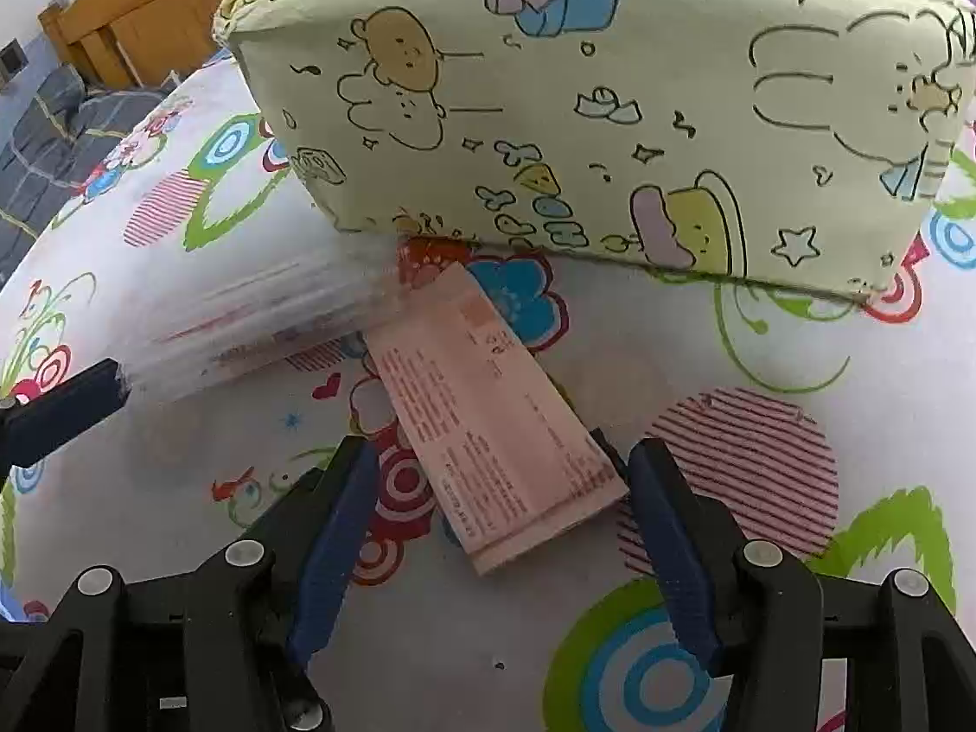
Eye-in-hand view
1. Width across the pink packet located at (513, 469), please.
Around 38 mm across.
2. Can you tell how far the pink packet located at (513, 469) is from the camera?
Somewhere near 120 mm.
